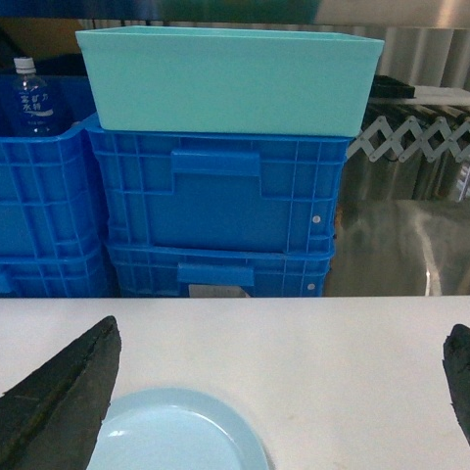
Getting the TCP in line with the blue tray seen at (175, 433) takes 73 mm left and 251 mm down.
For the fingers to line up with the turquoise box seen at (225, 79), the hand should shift 36 mm left.
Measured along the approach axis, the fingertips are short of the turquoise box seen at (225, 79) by 369 mm.
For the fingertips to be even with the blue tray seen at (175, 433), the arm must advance 141 mm.
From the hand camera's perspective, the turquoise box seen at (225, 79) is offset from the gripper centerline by 13 mm up.
